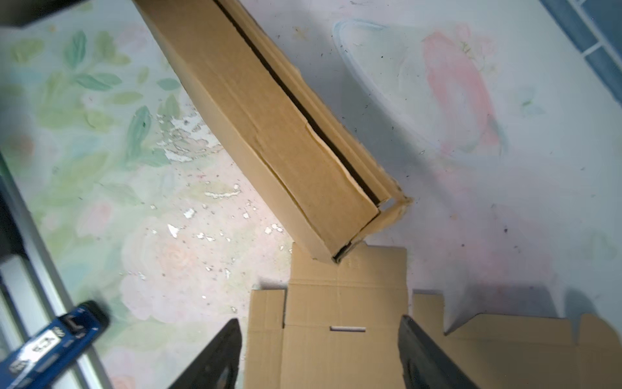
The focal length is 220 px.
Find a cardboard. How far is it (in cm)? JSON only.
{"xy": [351, 296], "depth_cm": 24.9}
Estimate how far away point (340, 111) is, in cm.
28.2
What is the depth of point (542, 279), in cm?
27.0
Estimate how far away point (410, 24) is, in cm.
30.6
